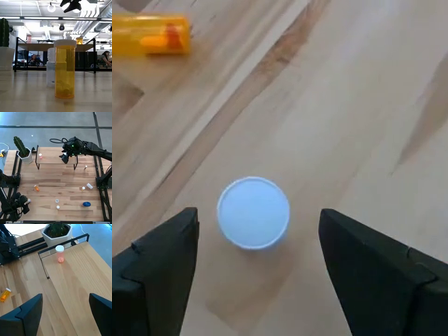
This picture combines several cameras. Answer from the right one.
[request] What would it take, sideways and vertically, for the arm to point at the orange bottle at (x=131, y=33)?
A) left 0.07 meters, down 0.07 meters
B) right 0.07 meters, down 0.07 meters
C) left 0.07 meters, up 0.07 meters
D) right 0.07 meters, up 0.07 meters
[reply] C
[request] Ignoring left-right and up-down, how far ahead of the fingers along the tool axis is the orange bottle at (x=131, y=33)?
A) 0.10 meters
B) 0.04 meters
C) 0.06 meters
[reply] A
